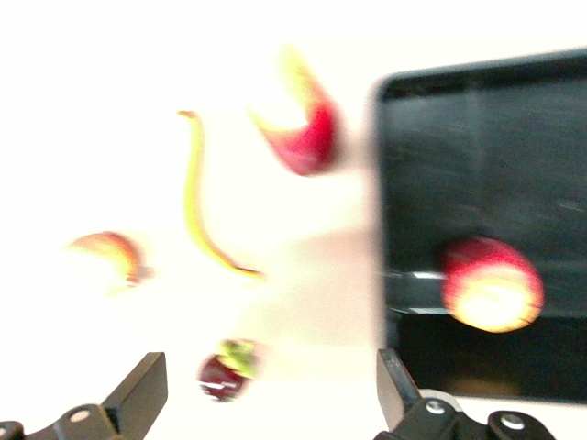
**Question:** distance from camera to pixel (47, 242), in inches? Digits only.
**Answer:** 17.1

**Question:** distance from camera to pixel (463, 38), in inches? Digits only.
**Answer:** 10.6

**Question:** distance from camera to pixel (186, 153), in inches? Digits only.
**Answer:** 13.8

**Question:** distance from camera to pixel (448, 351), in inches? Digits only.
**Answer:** 12.4

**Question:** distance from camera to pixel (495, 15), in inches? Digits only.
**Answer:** 10.2

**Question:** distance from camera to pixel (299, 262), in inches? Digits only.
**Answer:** 14.6

